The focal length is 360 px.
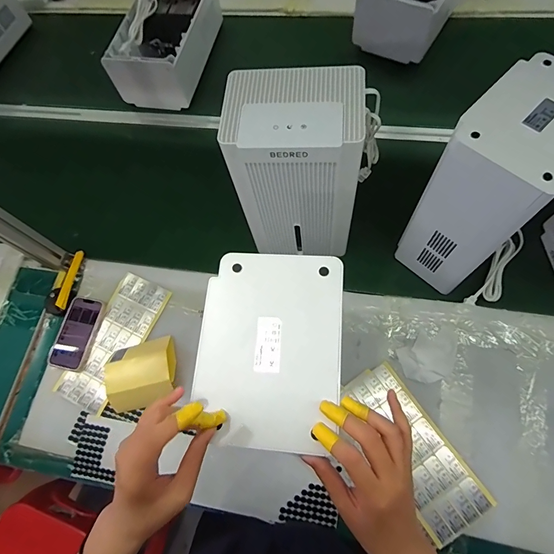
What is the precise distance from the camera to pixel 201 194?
0.93m

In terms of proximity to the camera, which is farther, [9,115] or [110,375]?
[9,115]

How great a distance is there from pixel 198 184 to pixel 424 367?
0.69 m

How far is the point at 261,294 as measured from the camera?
0.38 metres

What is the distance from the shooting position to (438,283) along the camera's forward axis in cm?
70.0

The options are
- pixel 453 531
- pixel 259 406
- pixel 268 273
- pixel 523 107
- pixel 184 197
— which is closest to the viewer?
pixel 259 406

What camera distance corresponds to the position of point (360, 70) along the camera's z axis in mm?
482

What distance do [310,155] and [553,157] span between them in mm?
282

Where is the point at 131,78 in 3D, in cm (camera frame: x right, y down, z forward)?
(-37.2, -50.9, 91.3)

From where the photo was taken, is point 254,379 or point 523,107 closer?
point 254,379

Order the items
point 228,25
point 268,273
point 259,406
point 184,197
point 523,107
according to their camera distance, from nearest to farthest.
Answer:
point 259,406 < point 268,273 < point 523,107 < point 184,197 < point 228,25

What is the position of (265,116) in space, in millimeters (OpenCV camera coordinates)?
(-16, -213, 472)

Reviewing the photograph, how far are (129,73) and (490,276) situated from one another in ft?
3.17

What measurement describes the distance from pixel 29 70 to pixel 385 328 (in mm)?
1295

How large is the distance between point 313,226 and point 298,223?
29mm

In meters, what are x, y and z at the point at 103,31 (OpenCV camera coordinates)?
(-0.538, -0.758, 1.101)

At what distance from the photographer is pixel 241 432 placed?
0.33 m

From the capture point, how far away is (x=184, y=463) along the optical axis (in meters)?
0.31

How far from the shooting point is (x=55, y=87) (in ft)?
3.52

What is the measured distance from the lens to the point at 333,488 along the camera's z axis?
318 millimetres

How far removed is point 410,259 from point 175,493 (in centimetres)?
57.8

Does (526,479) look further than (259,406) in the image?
Yes

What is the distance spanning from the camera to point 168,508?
298 millimetres
